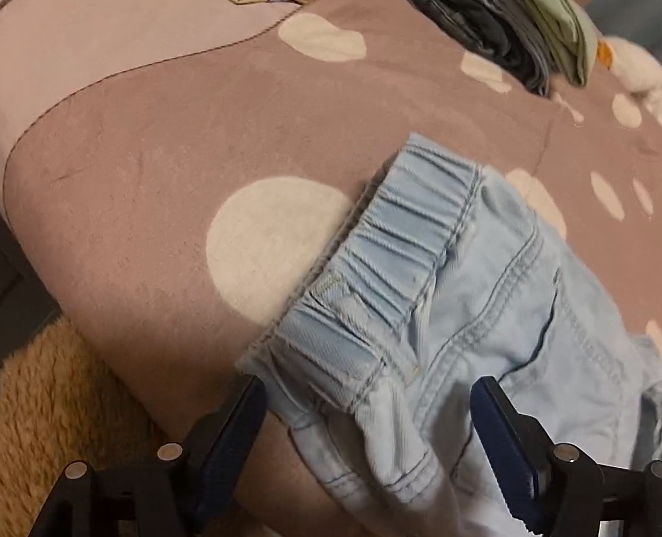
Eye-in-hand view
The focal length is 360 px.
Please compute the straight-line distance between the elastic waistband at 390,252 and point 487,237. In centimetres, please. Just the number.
4.1
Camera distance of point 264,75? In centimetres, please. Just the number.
18.4
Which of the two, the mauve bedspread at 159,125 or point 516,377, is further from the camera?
mauve bedspread at 159,125
